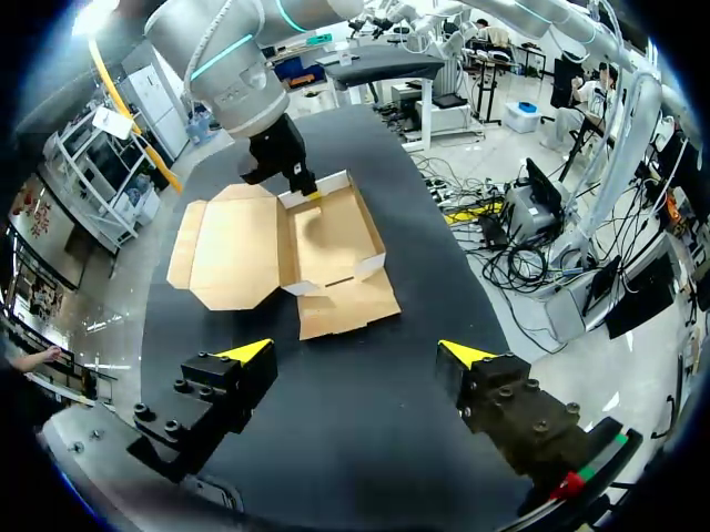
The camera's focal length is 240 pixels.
Distance from camera to the spot at pixel (402, 193) minus distance to the spot at pixel (376, 279): what is it in centimeters? -> 8.0 centimetres.
what depth is the spot at pixel (335, 170) at
Use centimeters. -> 47.5 centimetres.
In three-dimensional space, how far apart are the spot at pixel (190, 110) and the spot at pixel (376, 279) in centimeters? -> 504.8 centimetres.
Estimate the camera's range to the spot at pixel (374, 249). Use centimeters. -> 35.5 centimetres.
In this image, which is closer: the spot at pixel (480, 193) or the spot at pixel (190, 110)? -> The spot at pixel (480, 193).
Estimate the camera's range to the spot at pixel (436, 305). Use centimeters. -> 29.9 centimetres.
Judging from the image, how far is the spot at pixel (335, 170) from the spot at pixel (436, 305) in centimeters? -> 34.5 centimetres.
